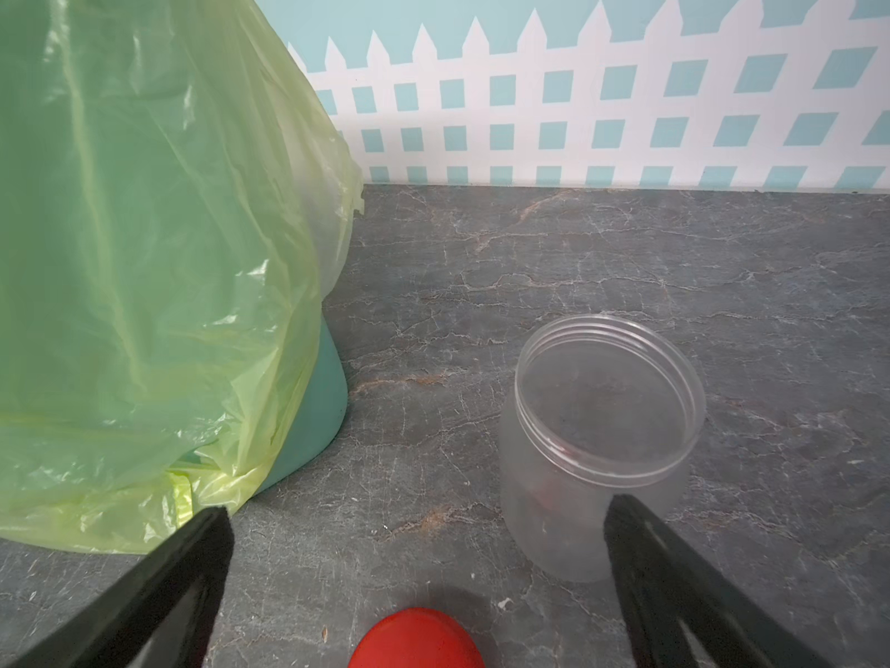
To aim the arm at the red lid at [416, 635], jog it 2 mm to the right and 115 mm down.
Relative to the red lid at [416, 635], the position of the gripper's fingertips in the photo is higher.
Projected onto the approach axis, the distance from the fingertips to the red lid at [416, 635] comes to 34 mm.
